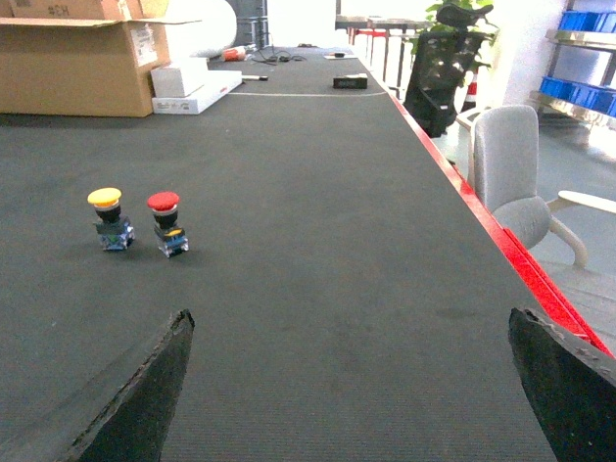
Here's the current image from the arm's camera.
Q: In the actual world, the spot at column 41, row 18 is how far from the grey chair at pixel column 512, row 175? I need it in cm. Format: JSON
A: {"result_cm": 130.5}
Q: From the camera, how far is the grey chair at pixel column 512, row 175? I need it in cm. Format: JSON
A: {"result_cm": 102.6}
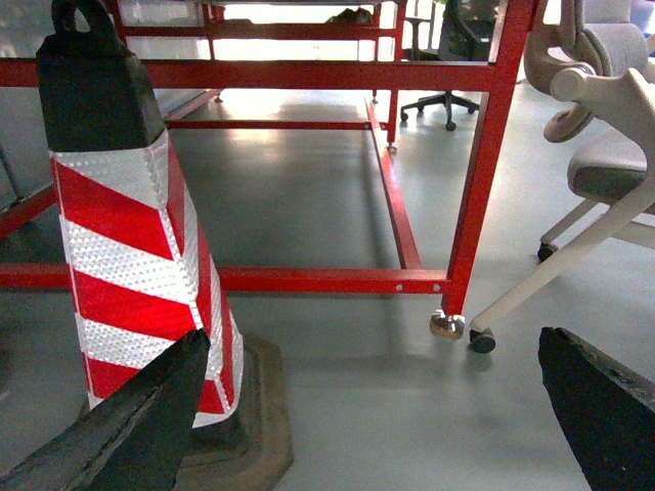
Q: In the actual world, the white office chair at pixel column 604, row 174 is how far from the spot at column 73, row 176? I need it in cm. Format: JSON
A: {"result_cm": 84.5}
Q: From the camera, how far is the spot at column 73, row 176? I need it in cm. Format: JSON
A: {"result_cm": 43.4}
